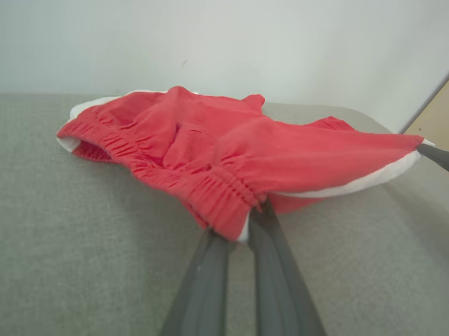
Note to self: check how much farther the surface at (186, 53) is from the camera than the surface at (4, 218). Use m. 0.314 metres
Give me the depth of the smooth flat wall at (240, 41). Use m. 0.486 metres
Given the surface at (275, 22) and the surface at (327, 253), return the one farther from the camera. the surface at (275, 22)
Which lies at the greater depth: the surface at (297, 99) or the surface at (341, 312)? the surface at (297, 99)
